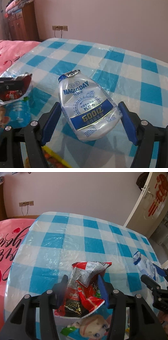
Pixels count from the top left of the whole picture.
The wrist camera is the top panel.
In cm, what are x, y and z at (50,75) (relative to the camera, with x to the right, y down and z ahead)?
(-8.4, -1.9, 23.6)

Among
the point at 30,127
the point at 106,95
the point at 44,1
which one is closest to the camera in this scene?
the point at 30,127

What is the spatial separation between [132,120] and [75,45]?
1.055 ft

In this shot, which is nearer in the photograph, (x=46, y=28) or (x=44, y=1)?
(x=44, y=1)

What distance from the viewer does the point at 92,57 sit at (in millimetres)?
280

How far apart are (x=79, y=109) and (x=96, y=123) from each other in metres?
0.022

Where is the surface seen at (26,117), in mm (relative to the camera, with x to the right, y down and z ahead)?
(-98, 57, 140)

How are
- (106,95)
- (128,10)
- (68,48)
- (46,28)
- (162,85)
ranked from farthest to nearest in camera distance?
(46,28) > (128,10) > (68,48) > (162,85) > (106,95)

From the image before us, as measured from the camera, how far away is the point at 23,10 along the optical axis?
3.821ft

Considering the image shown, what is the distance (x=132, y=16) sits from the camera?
0.854 meters

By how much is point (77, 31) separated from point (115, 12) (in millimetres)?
660

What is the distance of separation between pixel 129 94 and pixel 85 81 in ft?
0.368

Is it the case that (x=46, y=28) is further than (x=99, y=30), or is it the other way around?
(x=46, y=28)

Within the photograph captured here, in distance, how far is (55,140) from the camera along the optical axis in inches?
5.32

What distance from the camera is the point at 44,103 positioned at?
0.183m

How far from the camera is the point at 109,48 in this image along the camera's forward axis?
314mm

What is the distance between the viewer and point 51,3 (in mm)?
1159

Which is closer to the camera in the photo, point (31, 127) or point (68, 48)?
point (31, 127)

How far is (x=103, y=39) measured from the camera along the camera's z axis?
1.281m

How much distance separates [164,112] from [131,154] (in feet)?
0.367

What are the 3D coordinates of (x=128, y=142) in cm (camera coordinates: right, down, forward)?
(6.8, 9.4, 12.4)

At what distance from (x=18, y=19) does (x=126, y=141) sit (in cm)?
226.7

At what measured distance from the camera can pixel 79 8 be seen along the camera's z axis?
108.0 cm
